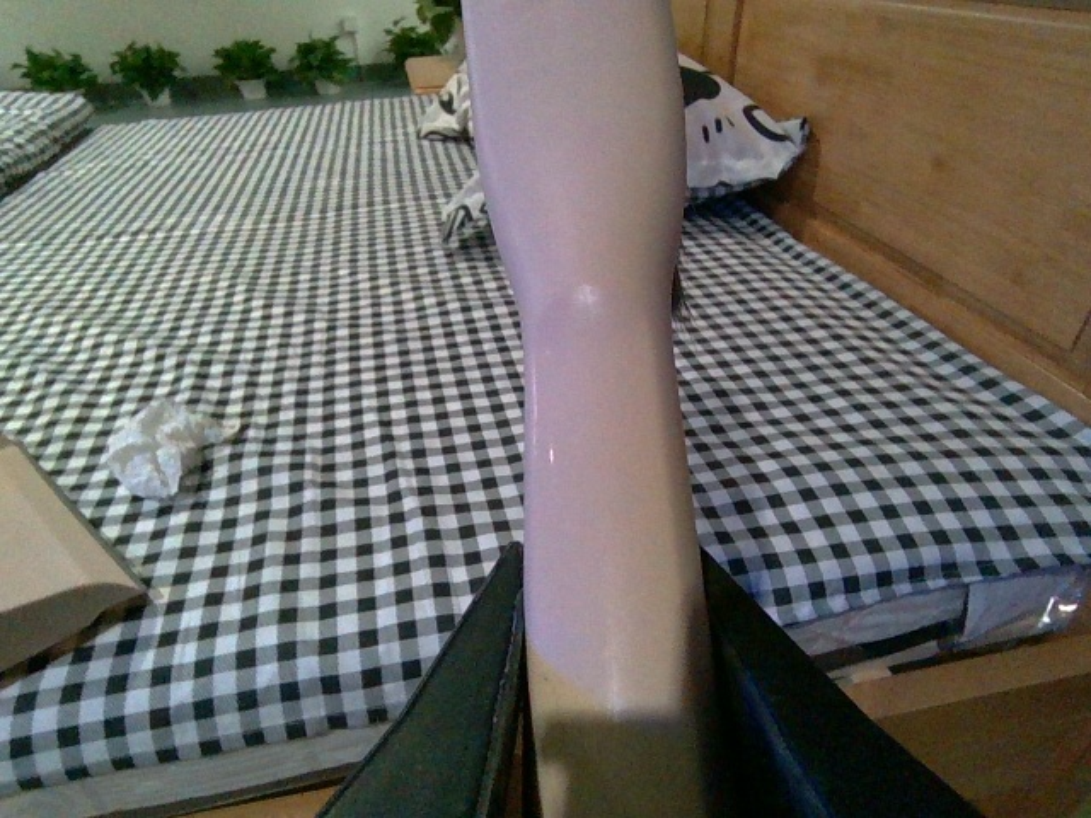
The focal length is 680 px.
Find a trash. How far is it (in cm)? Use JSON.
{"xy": [159, 447], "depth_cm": 45.5}
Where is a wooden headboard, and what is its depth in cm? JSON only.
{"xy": [921, 155], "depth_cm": 62.1}
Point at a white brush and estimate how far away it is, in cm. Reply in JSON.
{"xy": [590, 305], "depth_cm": 9.7}
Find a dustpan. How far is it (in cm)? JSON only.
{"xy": [43, 573], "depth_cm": 35.0}
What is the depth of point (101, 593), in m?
0.36
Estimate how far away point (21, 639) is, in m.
0.34
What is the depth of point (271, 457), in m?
0.48
